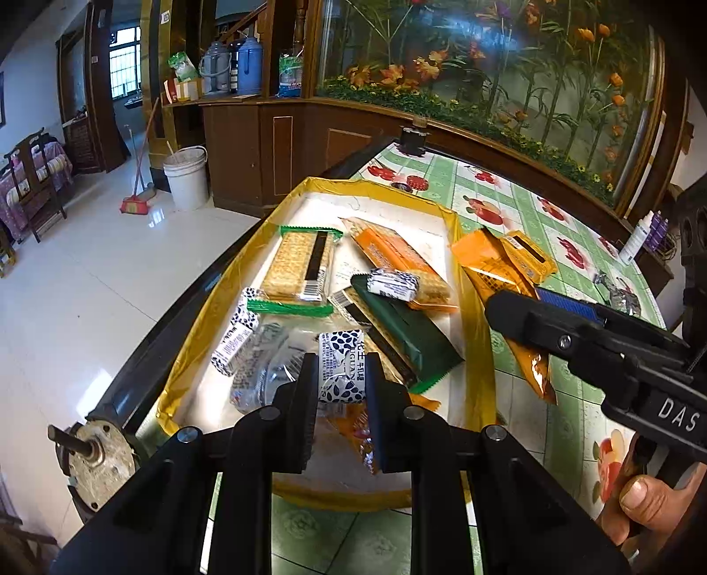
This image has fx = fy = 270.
[request] camera to pixel column 525, row 308 longer than camera to pixel column 477, row 429? Return JSON.
[reply] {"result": false}
[request] Kindly provide the distance between pixel column 420, row 76 and pixel column 314, row 208. (Unit: cm) Return JSON.
[reply] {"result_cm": 114.2}
[request] Estimate the camera's range to pixel column 325, row 182. (Unit: cm) Return JSON.
[reply] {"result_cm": 30.4}
[request] Which is at less depth: pixel column 420, row 76 or pixel column 440, row 251? Return JSON.
[reply] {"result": "pixel column 440, row 251"}
[request] Determine whether pixel column 174, row 260 is located at a distance greater than 260cm from the camera. Return JSON.
[reply] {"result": false}
[request] From the camera, how far is pixel column 314, row 208, in cm? Return JSON.
[reply] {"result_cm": 31.4}
[request] If you measured straight from pixel column 525, row 308 to pixel column 325, row 182 with a ruler, what would you get, in cm? Return JSON.
[reply] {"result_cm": 26.8}
[request] Estimate how far pixel column 440, row 251 lies from pixel column 174, row 260 in the physical scene. (Unit: cm) Return JSON.
[reply] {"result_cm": 144.0}
